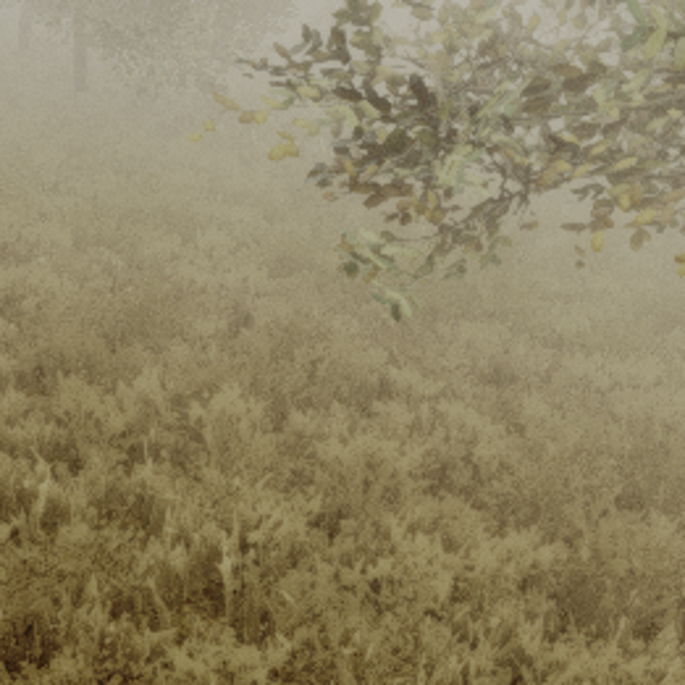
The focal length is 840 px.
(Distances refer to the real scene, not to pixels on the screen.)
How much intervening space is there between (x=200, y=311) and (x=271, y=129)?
29.6 ft

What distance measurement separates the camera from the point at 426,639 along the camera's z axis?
4.12 metres

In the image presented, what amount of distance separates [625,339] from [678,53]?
468cm

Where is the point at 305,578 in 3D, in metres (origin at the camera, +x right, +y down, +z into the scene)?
(-0.21, 1.18, 4.26)

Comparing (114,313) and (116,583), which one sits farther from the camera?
(114,313)

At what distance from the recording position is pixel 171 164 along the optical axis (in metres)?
13.9

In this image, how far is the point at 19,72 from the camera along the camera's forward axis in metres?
20.2

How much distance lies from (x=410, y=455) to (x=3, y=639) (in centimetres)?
261

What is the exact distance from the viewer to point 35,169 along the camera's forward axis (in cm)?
1110

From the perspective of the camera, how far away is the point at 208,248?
31.3ft

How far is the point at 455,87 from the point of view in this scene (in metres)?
6.63

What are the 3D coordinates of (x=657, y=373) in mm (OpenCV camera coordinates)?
(2735, 260, 7929)

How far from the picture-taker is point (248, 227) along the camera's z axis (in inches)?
409

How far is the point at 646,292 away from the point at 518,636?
6.19m

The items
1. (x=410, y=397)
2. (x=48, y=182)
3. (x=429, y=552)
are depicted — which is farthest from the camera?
(x=48, y=182)

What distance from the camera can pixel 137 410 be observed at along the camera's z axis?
214 inches

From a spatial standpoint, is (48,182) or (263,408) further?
(48,182)

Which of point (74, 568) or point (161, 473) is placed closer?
point (74, 568)

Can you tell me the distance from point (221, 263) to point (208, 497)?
4372mm

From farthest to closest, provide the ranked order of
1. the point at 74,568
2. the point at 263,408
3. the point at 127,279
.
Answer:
the point at 127,279 > the point at 263,408 > the point at 74,568

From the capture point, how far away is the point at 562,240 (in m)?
12.0

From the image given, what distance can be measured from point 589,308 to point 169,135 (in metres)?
9.90

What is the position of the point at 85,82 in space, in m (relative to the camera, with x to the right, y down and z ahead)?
(-6.30, -6.33, 19.54)
